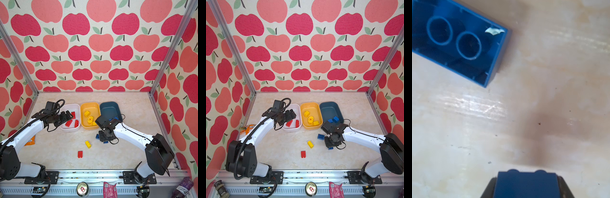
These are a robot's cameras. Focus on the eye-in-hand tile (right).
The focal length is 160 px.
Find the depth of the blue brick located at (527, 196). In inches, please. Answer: about 3.1 inches
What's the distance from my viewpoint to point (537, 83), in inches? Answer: about 4.3 inches
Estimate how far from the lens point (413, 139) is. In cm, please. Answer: about 14.2 centimetres
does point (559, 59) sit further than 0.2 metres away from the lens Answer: nope
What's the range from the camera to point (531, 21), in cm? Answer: about 9.7 centimetres
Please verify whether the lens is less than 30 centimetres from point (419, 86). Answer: yep
